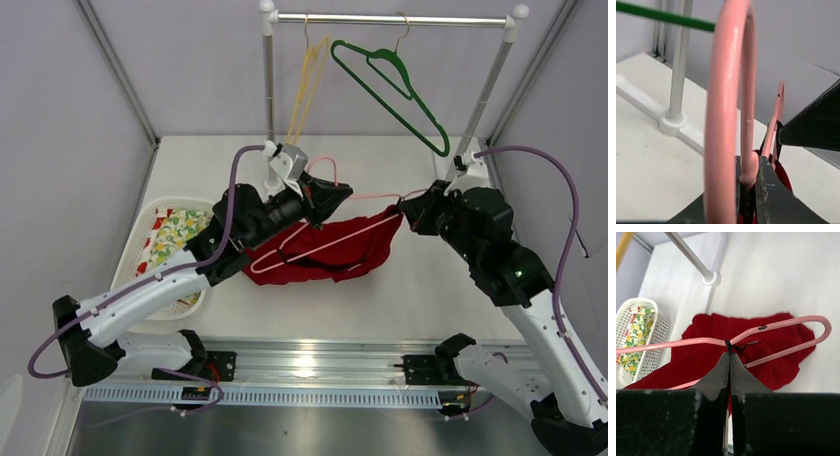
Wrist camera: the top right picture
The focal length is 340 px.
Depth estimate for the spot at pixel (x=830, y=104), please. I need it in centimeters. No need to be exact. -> About 24 centimeters from the camera.
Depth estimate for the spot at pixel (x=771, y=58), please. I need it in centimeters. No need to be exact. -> About 79 centimeters from the camera.
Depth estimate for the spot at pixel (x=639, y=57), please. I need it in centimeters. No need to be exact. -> About 90 centimeters from the camera.
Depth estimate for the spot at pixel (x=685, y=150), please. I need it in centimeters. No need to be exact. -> About 68 centimeters from the camera.
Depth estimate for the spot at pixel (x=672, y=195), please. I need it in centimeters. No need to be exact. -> About 60 centimeters from the camera.
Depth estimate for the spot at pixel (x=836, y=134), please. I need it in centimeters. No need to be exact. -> About 24 centimeters from the camera.
